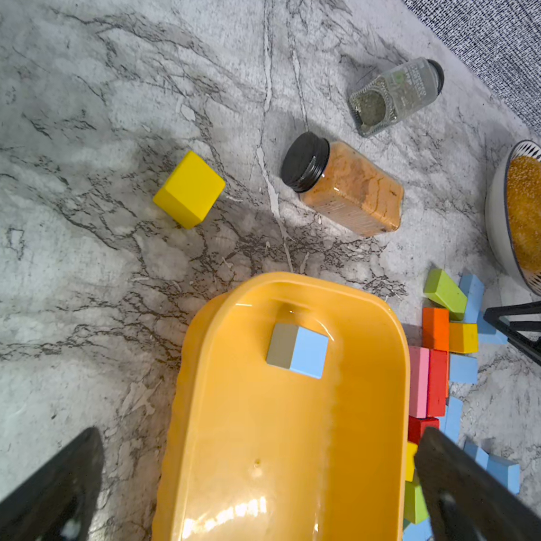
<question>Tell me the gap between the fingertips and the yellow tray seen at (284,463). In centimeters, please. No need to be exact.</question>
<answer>~17cm.</answer>
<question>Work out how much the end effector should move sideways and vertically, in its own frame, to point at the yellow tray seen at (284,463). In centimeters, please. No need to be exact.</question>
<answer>Right 2cm, then down 15cm.</answer>
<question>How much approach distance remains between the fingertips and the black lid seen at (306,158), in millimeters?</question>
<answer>~175mm.</answer>
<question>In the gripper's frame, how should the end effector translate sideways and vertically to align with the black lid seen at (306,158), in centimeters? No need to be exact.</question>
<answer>Right 4cm, then up 5cm.</answer>
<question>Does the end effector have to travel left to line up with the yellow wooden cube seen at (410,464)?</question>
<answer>No.</answer>
